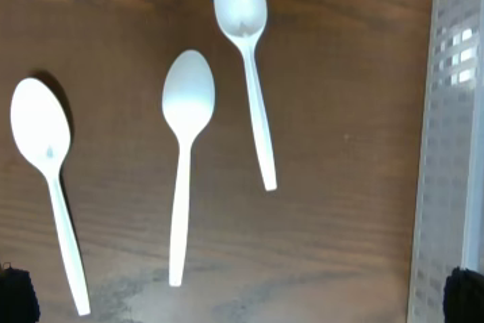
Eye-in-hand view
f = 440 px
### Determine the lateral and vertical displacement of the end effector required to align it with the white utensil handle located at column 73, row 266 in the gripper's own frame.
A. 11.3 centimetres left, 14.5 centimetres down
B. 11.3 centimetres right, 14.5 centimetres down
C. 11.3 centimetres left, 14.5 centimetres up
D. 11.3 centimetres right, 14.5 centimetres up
A

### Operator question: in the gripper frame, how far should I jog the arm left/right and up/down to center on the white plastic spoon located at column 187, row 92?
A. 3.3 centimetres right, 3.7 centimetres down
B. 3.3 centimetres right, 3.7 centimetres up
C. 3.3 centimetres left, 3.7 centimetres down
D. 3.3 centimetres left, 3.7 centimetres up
C

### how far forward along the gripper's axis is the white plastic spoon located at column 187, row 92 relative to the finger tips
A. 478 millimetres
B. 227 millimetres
B

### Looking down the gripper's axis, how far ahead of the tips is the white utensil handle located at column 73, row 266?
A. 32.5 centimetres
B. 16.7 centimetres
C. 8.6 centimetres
B

